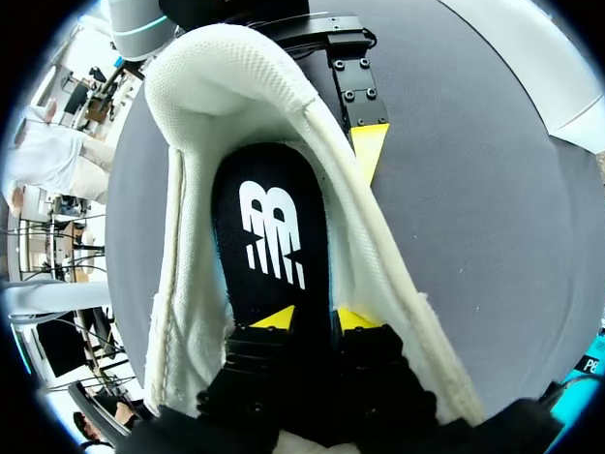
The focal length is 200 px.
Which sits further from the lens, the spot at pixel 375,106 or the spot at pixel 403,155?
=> The spot at pixel 403,155, I'd say.
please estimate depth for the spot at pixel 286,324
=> It's about 0.089 meters away.
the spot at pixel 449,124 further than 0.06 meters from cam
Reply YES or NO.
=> YES
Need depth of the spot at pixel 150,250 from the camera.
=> I'd estimate 0.181 meters.
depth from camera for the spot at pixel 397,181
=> I'd say 0.126 meters.
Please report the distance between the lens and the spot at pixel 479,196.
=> Roughly 0.108 meters.
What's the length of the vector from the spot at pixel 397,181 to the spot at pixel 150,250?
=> About 0.249 meters apart.
